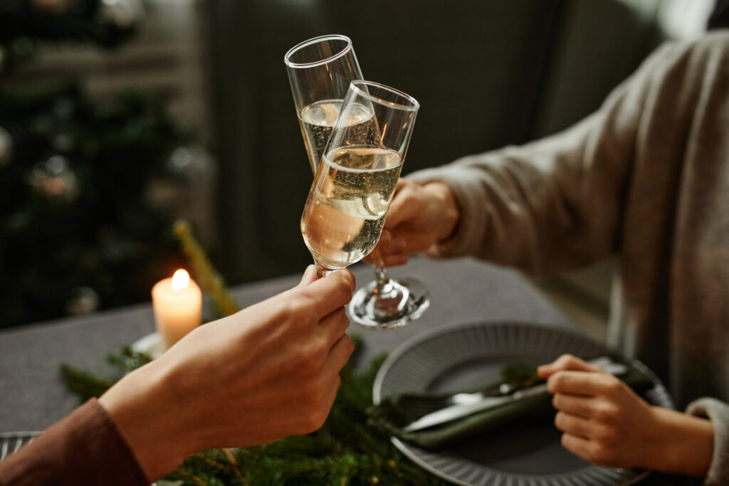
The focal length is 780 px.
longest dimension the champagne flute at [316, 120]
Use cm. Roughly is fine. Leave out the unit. 21
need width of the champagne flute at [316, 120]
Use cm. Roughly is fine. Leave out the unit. 5
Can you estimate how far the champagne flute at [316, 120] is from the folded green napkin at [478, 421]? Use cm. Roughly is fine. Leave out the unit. 25
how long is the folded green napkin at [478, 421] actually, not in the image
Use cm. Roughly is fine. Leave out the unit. 22
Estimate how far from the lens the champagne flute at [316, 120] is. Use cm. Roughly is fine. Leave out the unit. 54
